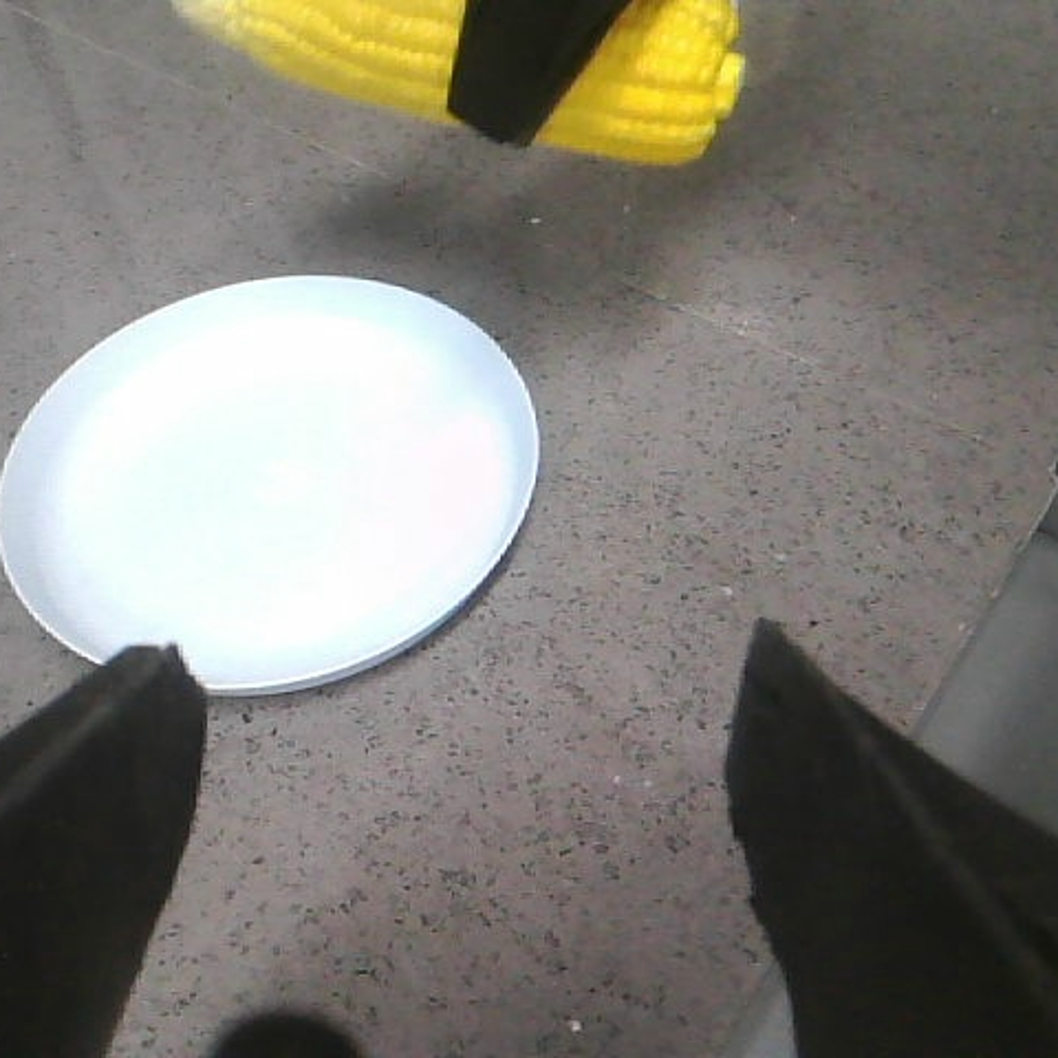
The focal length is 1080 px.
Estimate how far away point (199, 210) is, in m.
0.500
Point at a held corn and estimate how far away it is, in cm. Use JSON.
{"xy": [358, 49], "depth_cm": 33.1}
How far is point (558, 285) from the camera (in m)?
0.447
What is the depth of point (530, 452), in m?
0.364
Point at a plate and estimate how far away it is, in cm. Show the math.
Position in the image: (270, 472)
Endpoints: (5, 574), (530, 399)
Size in pixels = √((530 − 5)² + (574 − 399)²) = 553 px
Actual size ≈ 18.2 cm
Distance = focal length × actual size ÷ size in pixels = 1080 × 18.2 ÷ 553 = 35.5 cm
